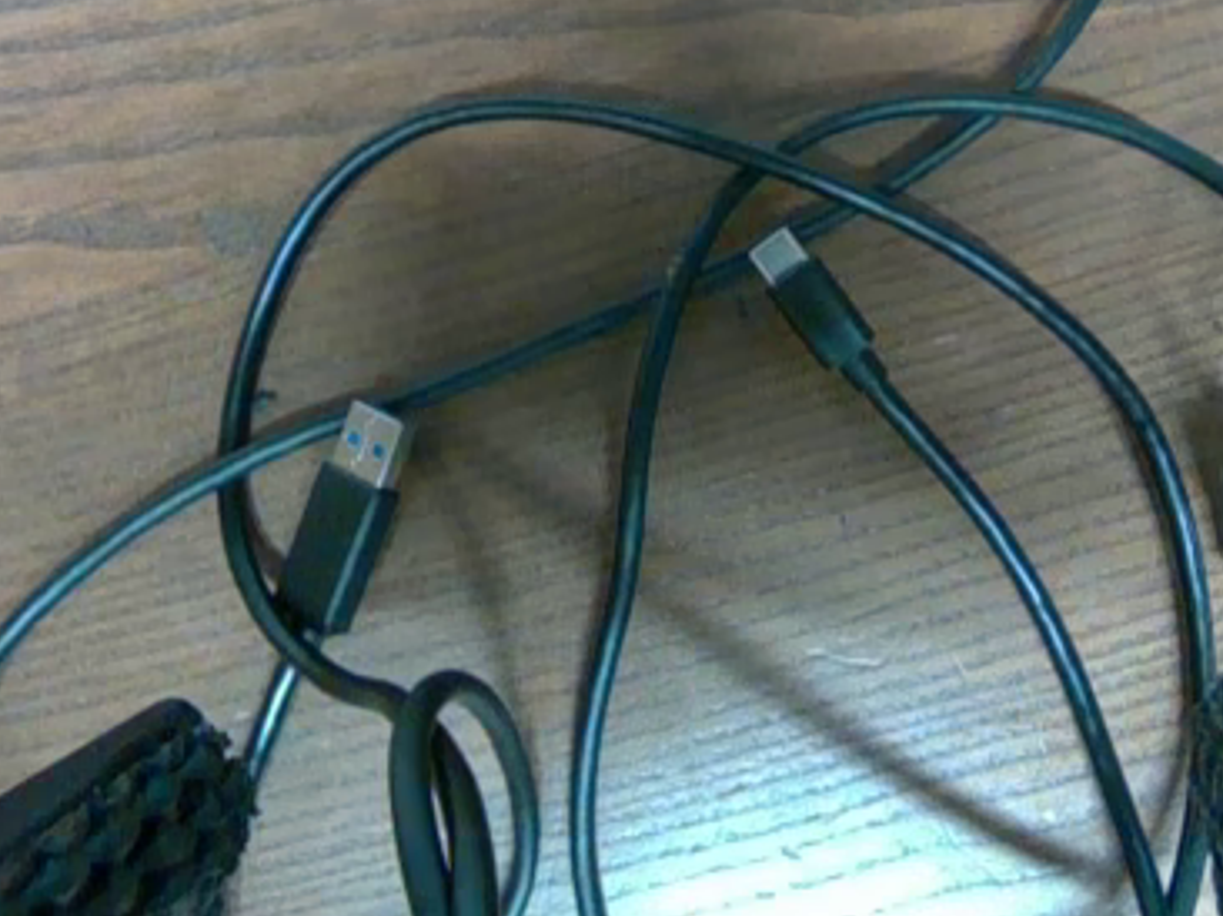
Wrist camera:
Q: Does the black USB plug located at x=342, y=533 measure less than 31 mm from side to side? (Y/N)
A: Y.
